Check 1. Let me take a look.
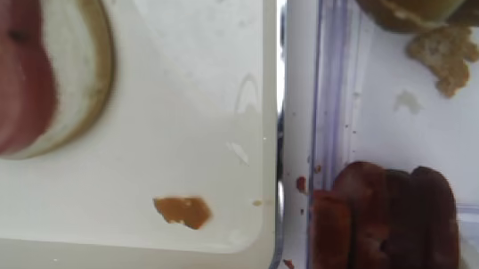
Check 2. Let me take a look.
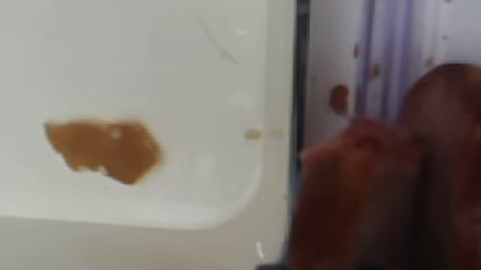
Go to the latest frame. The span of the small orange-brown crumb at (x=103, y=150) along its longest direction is 2.5 cm.
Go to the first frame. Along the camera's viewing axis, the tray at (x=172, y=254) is 20.6 cm out.
